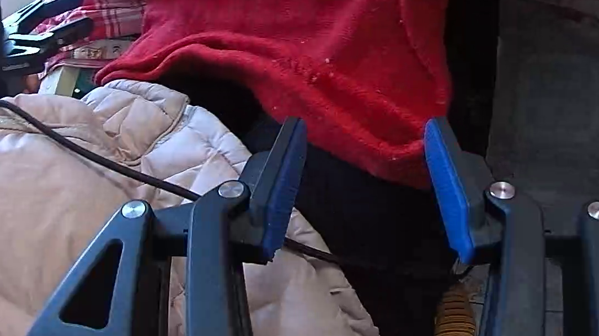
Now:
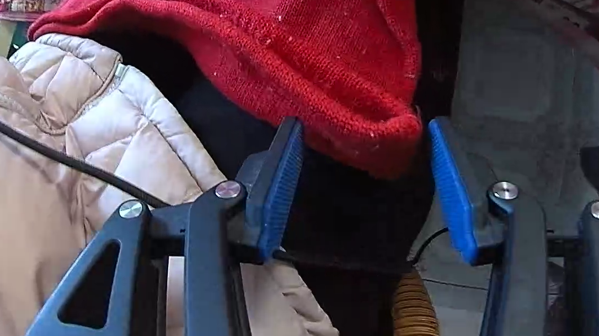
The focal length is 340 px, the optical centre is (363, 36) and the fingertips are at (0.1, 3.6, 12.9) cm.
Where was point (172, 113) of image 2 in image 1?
[237, 144]
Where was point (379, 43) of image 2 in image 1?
[414, 77]
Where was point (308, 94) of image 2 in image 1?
[347, 123]
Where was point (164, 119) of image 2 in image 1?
[230, 150]
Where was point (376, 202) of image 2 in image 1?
[430, 220]
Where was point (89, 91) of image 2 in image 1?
[160, 128]
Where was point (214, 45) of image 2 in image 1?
[270, 86]
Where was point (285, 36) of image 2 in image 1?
[333, 76]
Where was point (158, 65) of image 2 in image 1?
[223, 105]
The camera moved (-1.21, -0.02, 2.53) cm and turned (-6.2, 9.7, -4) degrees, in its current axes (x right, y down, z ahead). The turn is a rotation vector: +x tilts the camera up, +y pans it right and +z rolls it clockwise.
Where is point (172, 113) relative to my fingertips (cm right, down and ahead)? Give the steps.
Match in image 1: (237, 144)
Lens distortion: noticeable, but triangulation still works here
Corrected for the turn = (237, 144) rotated by (6.2, -9.7, 4) degrees = (165, 100)
Disparity in y = 100 - 113 = -13 px
Pixels from centre = 100 - 36 = 64 px
Depth = (focal length * move down - pixels from centre * move ahead) / disparity = (340 * (-0.02) - 64 * 2.53) / (-13) = (-6.8 - 161.92) / (-13) = -168.72 / (-13) = 13.0 cm
Right of the camera ~ -8.4 cm
Down from the camera ~ 3.4 cm
Offset = (right, down, depth) - fingertips = (-8.4, 3.4, 13.0) - (0.1, 3.6, 12.9) = (-8.5, -0.2, 0.1) cm
Between the fingers? no
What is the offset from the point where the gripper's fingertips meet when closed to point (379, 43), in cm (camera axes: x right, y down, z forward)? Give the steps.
Match in image 1: (414, 77)
Lens distortion: small
Corrected for the turn = (414, 77) rotated by (6.2, -9.7, 4) degrees = (354, 41)
Disparity in x = 354 - 379 = -25 px
Pixels from centre = 354 - 363 = -9 px
Depth = (focal length * move right - pixels from centre * move ahead) / disparity = (340 * (-1.21) - (-9) * 2.53) / (-25) = (-411.4 - (-22.77)) / (-25) = -388.63 / (-25) = 15.5 cm
Right of the camera = (x - centre x) * depth / focal length = (379 - 363) * 15.5 / 340 = 0.7 cm
Down from the camera = (y - centre y) * depth / focal length = (43 - 36) * 15.5 / 340 = 0.3 cm
Offset = (right, down, depth) - fingertips = (0.7, 0.3, 15.5) - (0.1, 3.6, 12.9) = (0.6, -3.3, 2.6) cm
Between the fingers? no
